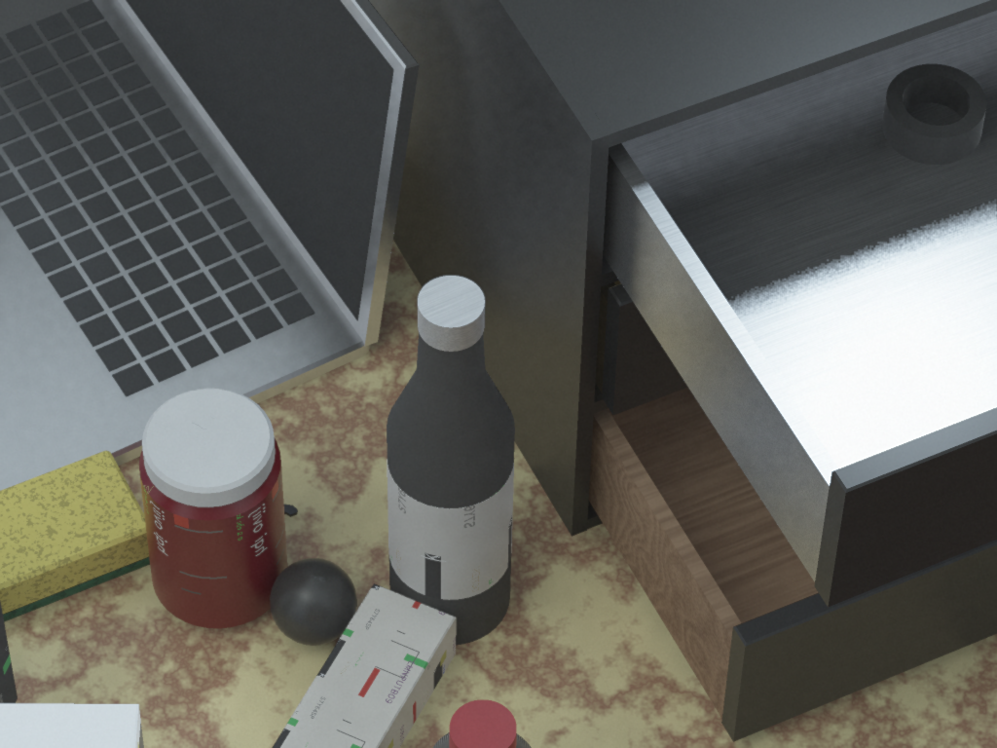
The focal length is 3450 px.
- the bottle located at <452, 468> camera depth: 1.6 m
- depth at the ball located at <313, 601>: 1.7 m
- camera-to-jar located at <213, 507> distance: 1.6 m
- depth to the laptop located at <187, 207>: 1.9 m
